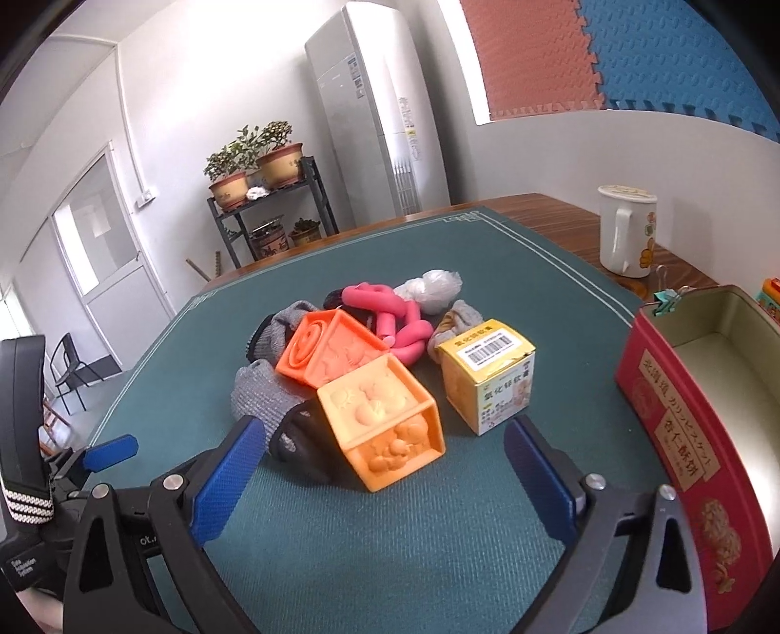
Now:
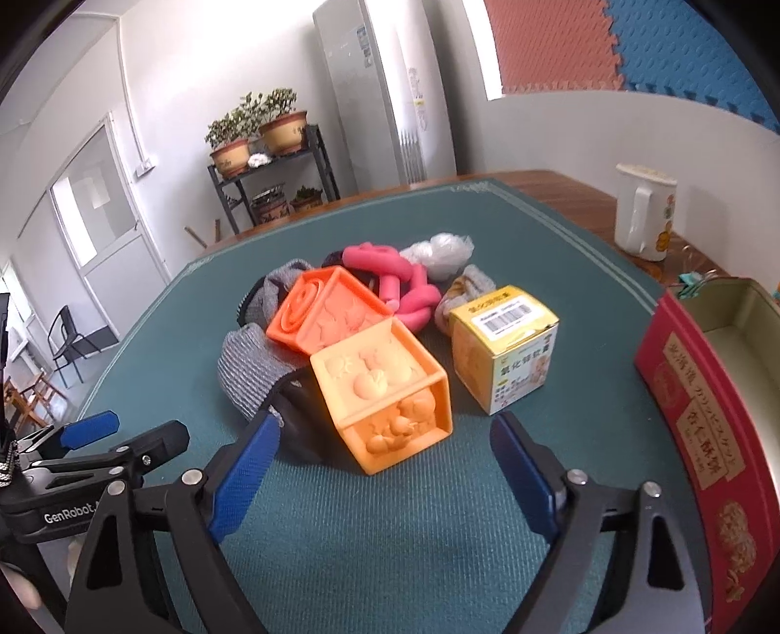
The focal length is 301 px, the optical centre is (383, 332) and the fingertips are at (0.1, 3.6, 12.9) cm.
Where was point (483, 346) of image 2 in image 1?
[467, 375]
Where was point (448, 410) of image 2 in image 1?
[439, 433]
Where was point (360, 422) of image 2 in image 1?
[362, 444]
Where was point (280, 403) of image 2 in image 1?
[291, 431]
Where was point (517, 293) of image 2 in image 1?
[499, 326]
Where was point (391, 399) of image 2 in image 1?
[388, 424]
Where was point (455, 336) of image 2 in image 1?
[444, 367]
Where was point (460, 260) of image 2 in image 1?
[450, 295]
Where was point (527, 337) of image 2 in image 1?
[506, 366]
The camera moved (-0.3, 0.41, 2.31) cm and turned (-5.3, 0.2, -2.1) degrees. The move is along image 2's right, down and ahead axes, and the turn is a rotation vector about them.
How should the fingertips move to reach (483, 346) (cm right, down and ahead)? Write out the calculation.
In image 1: (467, 375)
Lens distortion: small
Corrected for the turn = (467, 375) rotated by (5.3, -0.2, 2.1) degrees = (464, 350)
Parallax in x = 464 − 483 = -19 px
Pixels from centre = 464 − 383 = 81 px
Depth = (focal length × move right − pixels from centre × move ahead) / parallax = (301 × (-0.3) − 81 × 2.31) / (-19) = (-90.3 − 187.11) / (-19) = -277.41 / (-19) = 14.6 cm
Right of the camera ≈ 5.0 cm
Down from the camera ≈ 0.7 cm
Offset = (right, down, depth) − fingertips = (5.0, 0.7, 14.6) − (0.1, 3.6, 12.9) = (4.9, -2.9, 1.7) cm
Between the fingers? no
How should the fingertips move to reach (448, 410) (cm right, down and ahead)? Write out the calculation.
In image 1: (439, 433)
Lens distortion: small
Corrected for the turn = (439, 433) rotated by (5.3, -0.2, 2.1) degrees = (433, 405)
Parallax in x = 433 − 448 = -15 px
Pixels from centre = 433 − 383 = 50 px
Depth = (focal length × move right − pixels from centre × move ahead) / parallax = (301 × (-0.3) − 50 × 2.31) / (-15) = (-90.3 − 115.5) / (-15) = -205.8 / (-15) = 13.7 cm
Right of the camera ≈ 3.1 cm
Down from the camera ≈ 3.7 cm
Offset = (right, down, depth) − fingertips = (3.1, 3.7, 13.7) − (0.1, 3.6, 12.9) = (3.0, 0.1, 0.8) cm
Between the fingers? maybe
